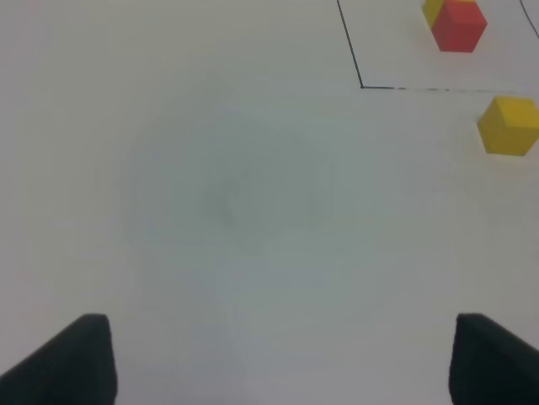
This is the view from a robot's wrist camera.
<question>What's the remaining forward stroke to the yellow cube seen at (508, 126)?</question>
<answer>About 364 mm.</answer>
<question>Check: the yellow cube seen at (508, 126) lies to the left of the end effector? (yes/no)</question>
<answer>No</answer>
